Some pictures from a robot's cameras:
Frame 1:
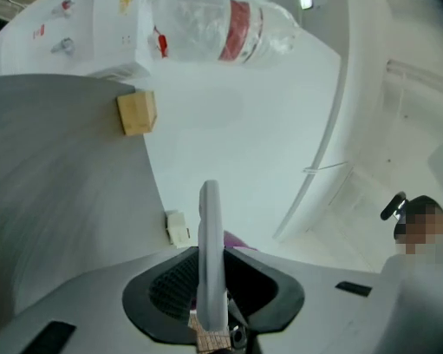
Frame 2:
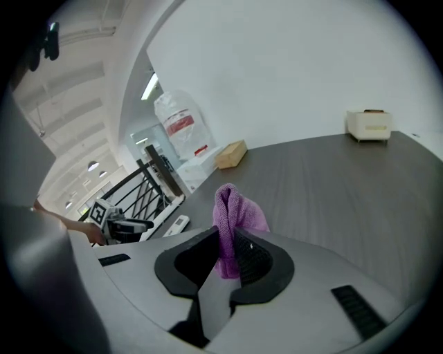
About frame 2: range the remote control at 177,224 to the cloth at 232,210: 32.1 cm
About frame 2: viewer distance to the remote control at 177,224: 32.9 cm
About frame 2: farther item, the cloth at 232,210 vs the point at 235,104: the point at 235,104
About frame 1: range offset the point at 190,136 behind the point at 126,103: 36.2 cm
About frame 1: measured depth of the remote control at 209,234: 11.2 cm
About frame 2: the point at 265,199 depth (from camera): 28.0 cm
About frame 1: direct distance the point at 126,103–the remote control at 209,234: 38.8 cm
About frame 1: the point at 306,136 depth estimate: 91.5 cm
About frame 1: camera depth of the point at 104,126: 20.6 cm
